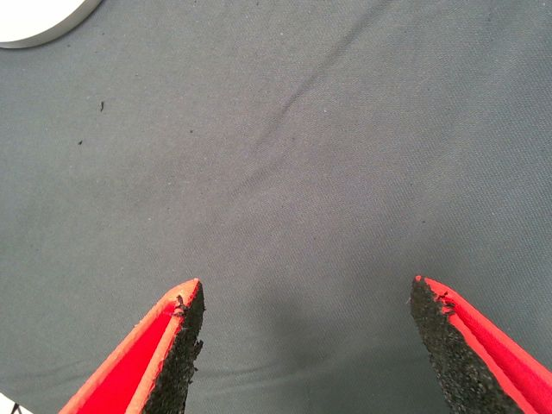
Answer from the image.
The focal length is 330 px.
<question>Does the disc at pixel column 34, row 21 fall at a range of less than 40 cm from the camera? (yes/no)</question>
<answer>yes</answer>
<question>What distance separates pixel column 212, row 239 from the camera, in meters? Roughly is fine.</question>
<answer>It's roughly 0.17 m from the lens.</answer>
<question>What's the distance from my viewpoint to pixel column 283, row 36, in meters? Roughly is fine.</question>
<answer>I'd say 0.16 m.</answer>
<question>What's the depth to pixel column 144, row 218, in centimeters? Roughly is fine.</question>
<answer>Maybe 17 cm.</answer>
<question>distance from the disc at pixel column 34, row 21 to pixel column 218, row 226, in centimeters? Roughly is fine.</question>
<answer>I'd say 15 cm.</answer>
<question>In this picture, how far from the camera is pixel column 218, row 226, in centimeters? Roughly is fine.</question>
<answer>Somewhere near 17 cm.</answer>
